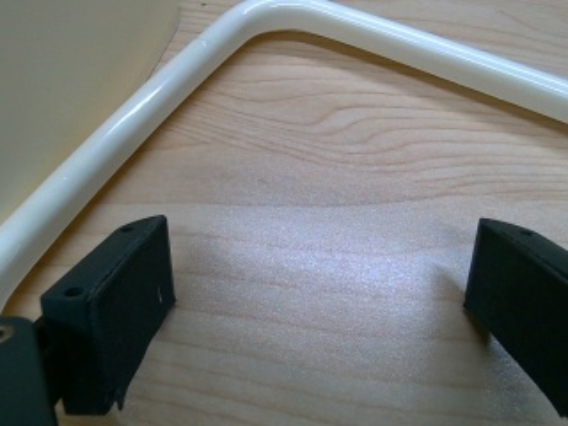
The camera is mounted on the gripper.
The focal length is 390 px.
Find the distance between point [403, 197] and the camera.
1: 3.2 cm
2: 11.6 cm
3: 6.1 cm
2
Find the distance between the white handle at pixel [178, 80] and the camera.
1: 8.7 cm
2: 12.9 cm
2
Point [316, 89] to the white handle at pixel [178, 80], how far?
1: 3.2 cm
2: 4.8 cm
2
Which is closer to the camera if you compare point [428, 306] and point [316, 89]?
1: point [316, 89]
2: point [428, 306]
2
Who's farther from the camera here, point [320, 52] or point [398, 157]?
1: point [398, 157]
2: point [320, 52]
2
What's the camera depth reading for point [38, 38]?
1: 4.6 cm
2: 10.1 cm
2
